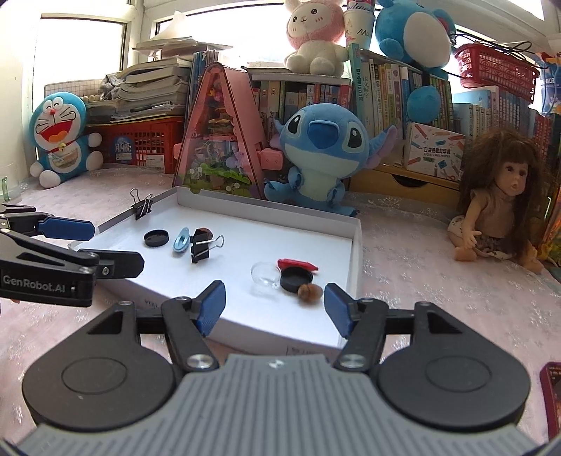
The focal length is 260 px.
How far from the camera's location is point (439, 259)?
0.33 metres

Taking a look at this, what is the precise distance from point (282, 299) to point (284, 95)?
0.43m

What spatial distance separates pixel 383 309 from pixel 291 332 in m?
0.14

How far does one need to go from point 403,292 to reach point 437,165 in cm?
31.1

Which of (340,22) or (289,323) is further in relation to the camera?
(340,22)

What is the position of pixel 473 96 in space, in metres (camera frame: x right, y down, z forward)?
(0.437, -0.282, 0.406)

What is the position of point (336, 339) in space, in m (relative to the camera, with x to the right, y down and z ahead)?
(0.050, 0.099, 0.203)

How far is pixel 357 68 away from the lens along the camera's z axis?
447mm

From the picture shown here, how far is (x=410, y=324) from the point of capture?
0.08 meters

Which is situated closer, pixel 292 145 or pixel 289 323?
pixel 289 323

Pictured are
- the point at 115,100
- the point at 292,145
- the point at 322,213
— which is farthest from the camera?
the point at 115,100

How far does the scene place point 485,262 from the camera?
32.4 centimetres

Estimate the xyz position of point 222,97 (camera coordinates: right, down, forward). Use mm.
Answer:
(-93, -213, 400)

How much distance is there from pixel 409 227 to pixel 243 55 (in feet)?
2.00

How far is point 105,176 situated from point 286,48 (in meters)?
0.57

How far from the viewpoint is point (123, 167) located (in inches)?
22.71

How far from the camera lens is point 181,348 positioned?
0.200 feet

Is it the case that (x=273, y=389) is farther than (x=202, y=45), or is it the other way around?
(x=202, y=45)

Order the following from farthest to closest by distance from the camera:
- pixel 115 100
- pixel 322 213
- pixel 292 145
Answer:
pixel 115 100
pixel 292 145
pixel 322 213

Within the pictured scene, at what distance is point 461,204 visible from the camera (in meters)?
0.41

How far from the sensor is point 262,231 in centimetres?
36.4

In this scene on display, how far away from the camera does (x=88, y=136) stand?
541mm

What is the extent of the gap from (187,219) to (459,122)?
564mm
